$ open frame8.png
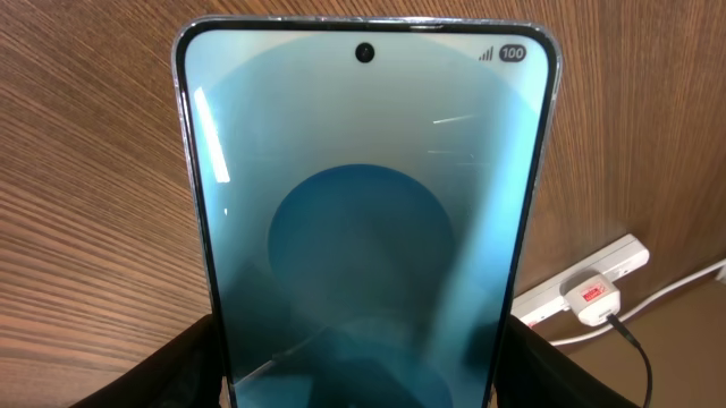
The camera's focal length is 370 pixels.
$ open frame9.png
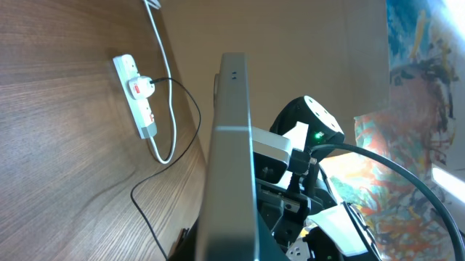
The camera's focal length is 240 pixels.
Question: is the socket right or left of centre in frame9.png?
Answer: Left.

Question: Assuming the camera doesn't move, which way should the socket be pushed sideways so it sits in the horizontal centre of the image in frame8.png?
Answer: Left.

